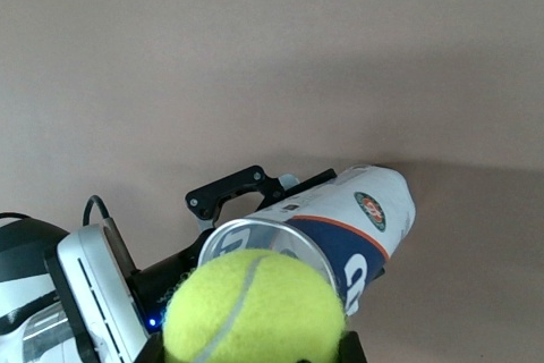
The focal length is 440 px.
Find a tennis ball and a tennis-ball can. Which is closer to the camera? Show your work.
Tennis ball: pixel (255, 322), depth: about 12.7 cm
Tennis-ball can: pixel (343, 226), depth: about 23.6 cm
Comparison: 12.7 < 23.6
Closer to the camera: tennis ball
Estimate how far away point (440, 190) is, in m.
0.363
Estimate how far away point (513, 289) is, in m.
0.356
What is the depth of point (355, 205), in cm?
26.1
